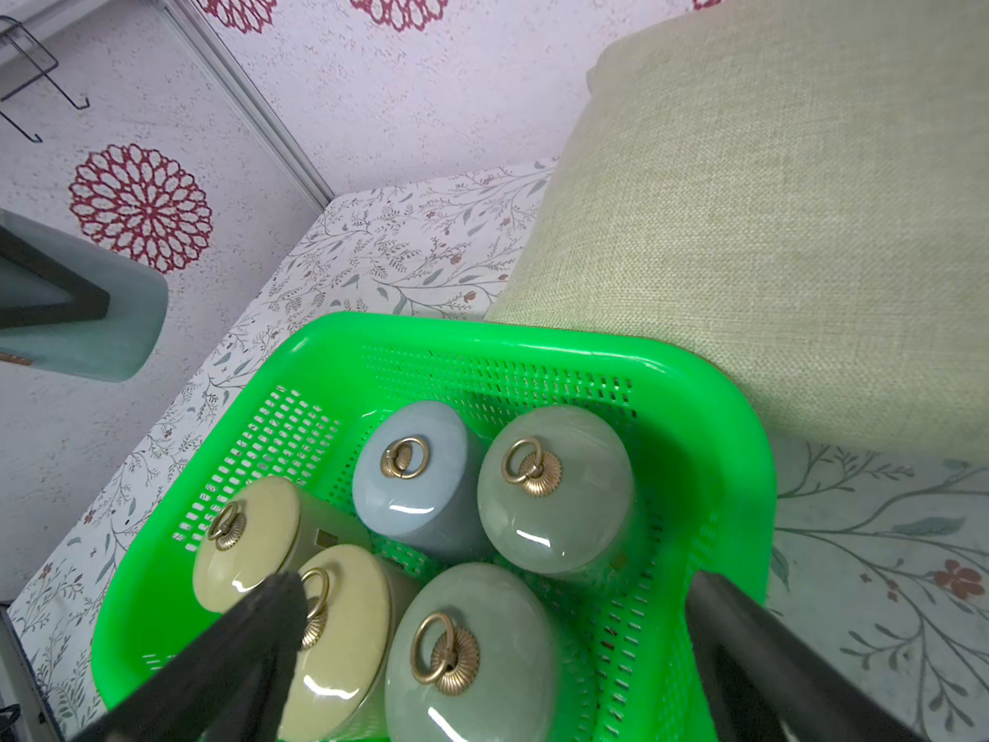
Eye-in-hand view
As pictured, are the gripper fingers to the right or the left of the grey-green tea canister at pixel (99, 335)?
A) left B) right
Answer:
B
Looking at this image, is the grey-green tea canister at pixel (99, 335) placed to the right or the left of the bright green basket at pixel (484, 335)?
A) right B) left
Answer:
B
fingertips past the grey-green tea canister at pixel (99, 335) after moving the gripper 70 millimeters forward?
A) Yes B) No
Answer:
B
